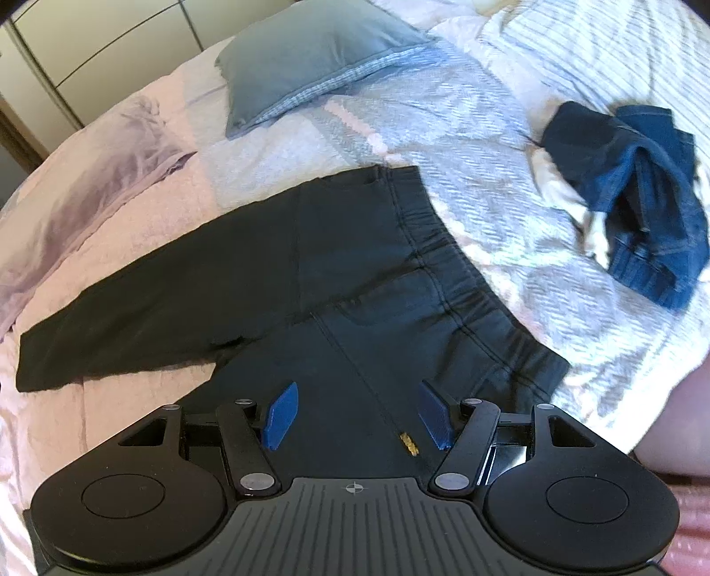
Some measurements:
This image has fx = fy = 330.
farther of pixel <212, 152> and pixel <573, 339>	Pixel <212, 152>
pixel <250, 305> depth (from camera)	0.367 m
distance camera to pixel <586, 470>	0.051 m
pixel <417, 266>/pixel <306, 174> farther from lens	Pixel <306, 174>
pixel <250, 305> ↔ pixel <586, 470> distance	0.357 m
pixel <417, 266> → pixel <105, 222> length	0.602 m
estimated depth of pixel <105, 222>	0.517 m
